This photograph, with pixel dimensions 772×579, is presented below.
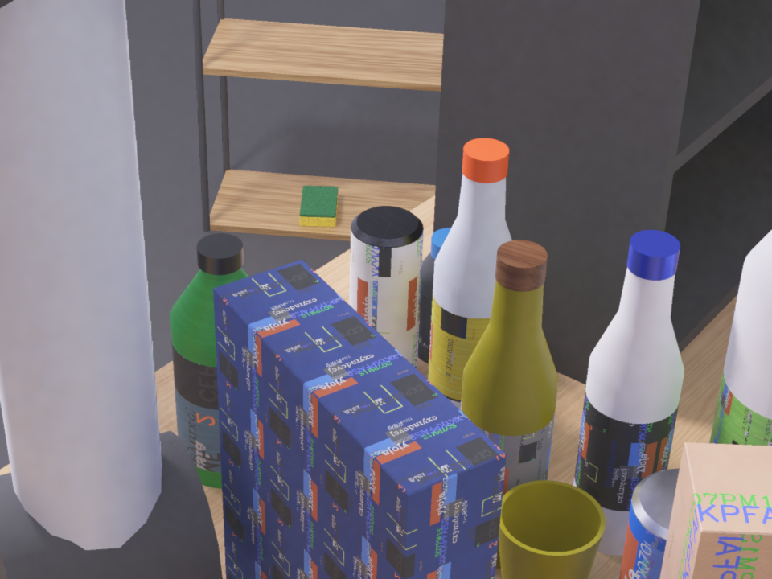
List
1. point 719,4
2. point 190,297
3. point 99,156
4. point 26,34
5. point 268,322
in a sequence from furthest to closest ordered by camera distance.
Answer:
point 719,4 → point 190,297 → point 268,322 → point 99,156 → point 26,34

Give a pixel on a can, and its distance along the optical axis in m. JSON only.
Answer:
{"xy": [388, 274], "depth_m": 1.125}

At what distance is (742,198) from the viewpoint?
1.404 metres

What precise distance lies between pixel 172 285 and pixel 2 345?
1622mm

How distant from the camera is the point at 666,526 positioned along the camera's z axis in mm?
895

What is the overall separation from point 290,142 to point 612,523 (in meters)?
1.797

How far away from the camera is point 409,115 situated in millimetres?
2845

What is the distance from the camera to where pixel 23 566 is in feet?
2.675

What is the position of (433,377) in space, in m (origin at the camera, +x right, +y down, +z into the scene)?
(0.034, 0.063, 1.120)

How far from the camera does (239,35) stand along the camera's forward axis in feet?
8.003

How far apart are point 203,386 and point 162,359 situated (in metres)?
1.209

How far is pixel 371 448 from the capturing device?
2.414 feet

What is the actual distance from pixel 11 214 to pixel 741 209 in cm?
83.4

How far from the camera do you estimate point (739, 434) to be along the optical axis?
94.8 cm

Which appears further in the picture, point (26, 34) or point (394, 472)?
point (394, 472)

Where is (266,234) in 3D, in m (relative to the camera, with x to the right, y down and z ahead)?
(-0.192, -0.089, 2.506)

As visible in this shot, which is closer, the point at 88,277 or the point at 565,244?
the point at 88,277

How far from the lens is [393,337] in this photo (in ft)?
3.800
